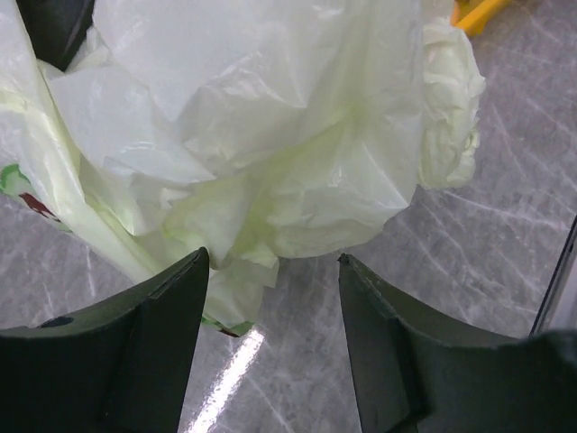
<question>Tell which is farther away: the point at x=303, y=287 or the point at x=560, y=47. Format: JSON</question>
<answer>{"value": "point at x=560, y=47"}</answer>
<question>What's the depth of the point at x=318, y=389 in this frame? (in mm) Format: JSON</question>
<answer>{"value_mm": 305}</answer>
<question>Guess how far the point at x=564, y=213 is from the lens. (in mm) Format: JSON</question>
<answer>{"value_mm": 341}</answer>
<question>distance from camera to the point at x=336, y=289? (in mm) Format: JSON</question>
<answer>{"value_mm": 333}</answer>
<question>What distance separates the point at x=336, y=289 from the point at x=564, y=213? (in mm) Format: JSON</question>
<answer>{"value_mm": 236}</answer>
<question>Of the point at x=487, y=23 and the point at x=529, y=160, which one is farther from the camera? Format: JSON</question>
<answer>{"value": "point at x=487, y=23"}</answer>
